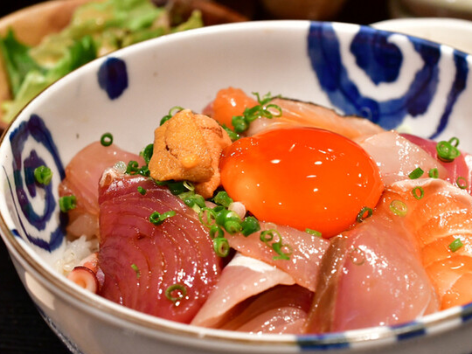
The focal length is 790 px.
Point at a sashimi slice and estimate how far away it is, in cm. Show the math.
Location: (152, 250)
Opposite edges: (107, 171), (192, 316)
Size in the image = √((192 - 107)² + (316 - 171)²) = 168 px
Real size ≈ 4.1 cm
Depth = focal length · real size / size in the image = 790 · 4.1 / 168 = 19.3 cm
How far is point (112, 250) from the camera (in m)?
0.197
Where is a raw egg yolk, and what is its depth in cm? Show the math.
Location: (302, 177)
Opposite edges: (220, 165), (383, 190)
Size in the image = √((383 - 220)² + (190 - 165)²) = 165 px
Real size ≈ 4.2 cm
Depth = focal length · real size / size in the image = 790 · 4.2 / 165 = 20.1 cm
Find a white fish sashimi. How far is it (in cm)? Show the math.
Location: (238, 288)
Opposite edges: (191, 322), (271, 266)
Size in the image = √((271 - 191)² + (322 - 266)²) = 98 px
Real size ≈ 2.2 cm
Depth = focal length · real size / size in the image = 790 · 2.2 / 98 = 17.7 cm
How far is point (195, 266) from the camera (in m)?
0.186
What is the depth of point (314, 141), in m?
0.208
